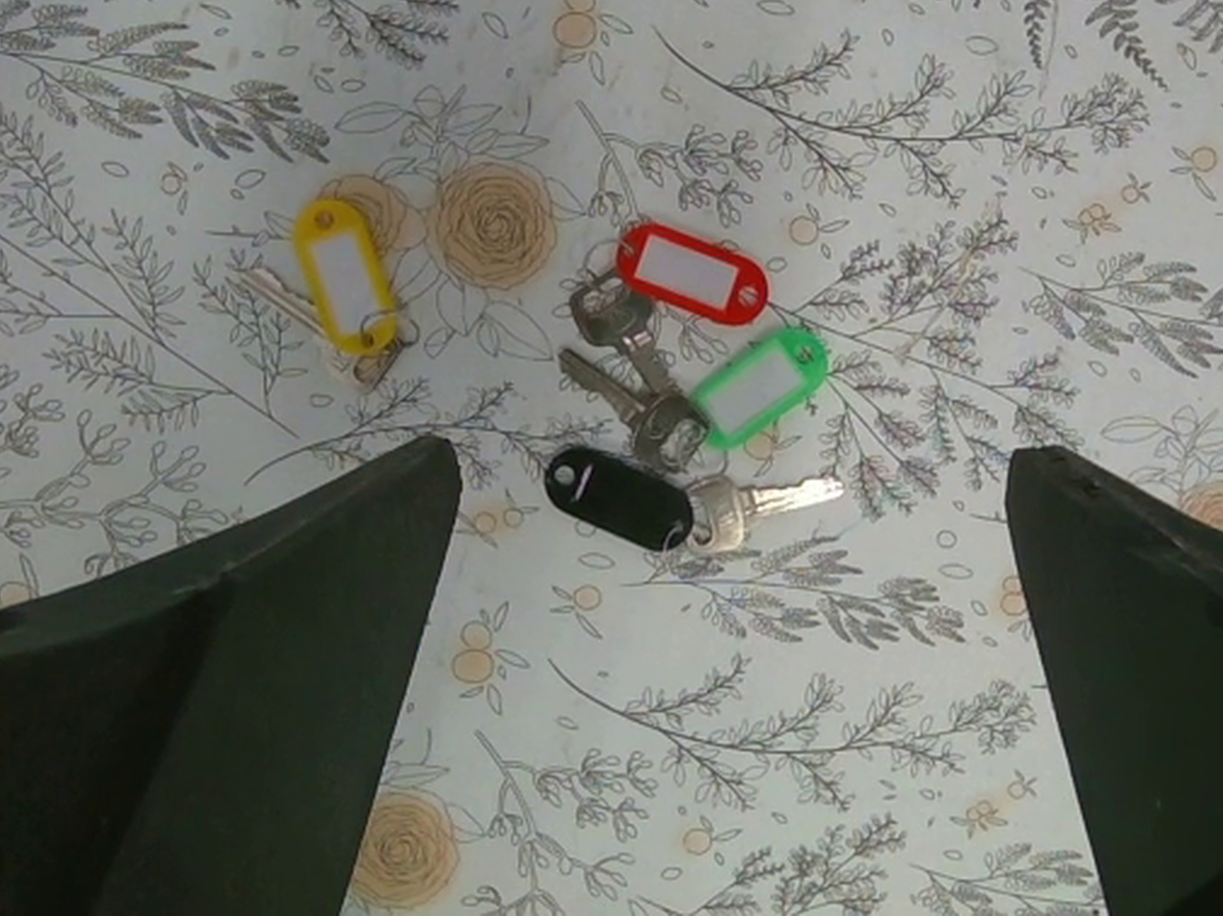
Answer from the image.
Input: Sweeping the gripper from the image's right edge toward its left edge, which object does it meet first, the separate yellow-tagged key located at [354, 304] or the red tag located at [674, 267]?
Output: the red tag
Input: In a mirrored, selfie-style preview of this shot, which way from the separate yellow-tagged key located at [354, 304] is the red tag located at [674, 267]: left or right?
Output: left
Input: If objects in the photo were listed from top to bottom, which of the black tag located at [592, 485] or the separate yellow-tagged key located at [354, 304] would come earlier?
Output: the separate yellow-tagged key
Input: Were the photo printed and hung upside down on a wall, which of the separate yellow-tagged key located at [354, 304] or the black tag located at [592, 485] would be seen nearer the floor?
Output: the separate yellow-tagged key
